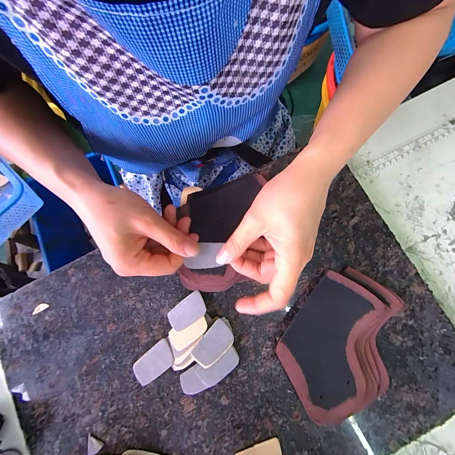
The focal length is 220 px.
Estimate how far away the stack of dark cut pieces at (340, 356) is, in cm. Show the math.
Edges: (392, 291), (311, 420)
Actual span ≈ 17.3 cm
Span in pixels = √((392 - 311)² + (420 - 291)²) = 152 px
Distance from the camera = focal length × actual span / span in pixels = 220 × 17.3 / 152 = 25.0 cm
